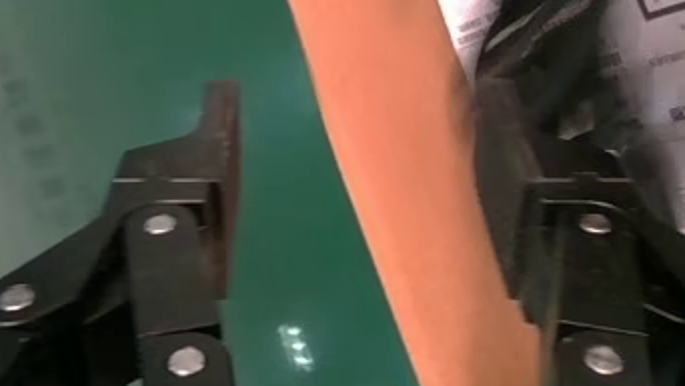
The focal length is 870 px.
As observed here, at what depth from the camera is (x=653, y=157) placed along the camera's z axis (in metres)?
0.243

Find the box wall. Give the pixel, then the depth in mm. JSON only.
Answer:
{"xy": [359, 1], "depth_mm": 277}

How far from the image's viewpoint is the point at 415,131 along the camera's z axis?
0.283 meters

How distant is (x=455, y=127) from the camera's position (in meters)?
0.291

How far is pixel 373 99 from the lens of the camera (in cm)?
27.7

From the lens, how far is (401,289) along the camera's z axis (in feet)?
0.900
